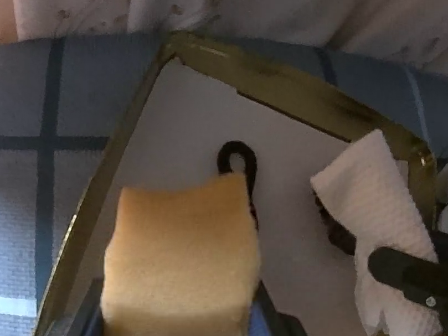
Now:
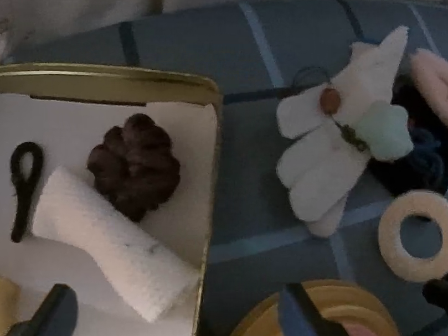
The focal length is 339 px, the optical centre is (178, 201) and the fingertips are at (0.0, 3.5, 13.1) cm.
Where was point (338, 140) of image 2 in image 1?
out of view
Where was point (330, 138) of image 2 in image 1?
out of view
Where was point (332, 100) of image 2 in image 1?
out of view
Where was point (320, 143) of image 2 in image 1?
out of view
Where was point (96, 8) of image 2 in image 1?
[294, 24]
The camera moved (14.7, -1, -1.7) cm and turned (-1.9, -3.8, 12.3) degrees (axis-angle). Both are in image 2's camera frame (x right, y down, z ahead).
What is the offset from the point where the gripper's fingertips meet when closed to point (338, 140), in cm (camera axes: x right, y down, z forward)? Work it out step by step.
Match in image 1: out of view, so can't triangulate
Depth by eye ≈ 21.0 cm
Right of the camera ≈ 10.9 cm
Down from the camera ≈ -4.2 cm
Offset = (right, down, depth) − fingertips = (10.9, -4.2, 21.0) − (0.0, 3.5, 13.1) = (10.9, -7.7, 7.9) cm
Between the fingers? no
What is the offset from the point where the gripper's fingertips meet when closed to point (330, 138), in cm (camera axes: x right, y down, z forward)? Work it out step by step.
Match in image 1: out of view, so can't triangulate
Depth by eye ≈ 21.2 cm
Right of the camera ≈ 10.4 cm
Down from the camera ≈ -4.3 cm
Offset = (right, down, depth) − fingertips = (10.4, -4.3, 21.2) − (0.0, 3.5, 13.1) = (10.4, -7.8, 8.1) cm
Between the fingers? no
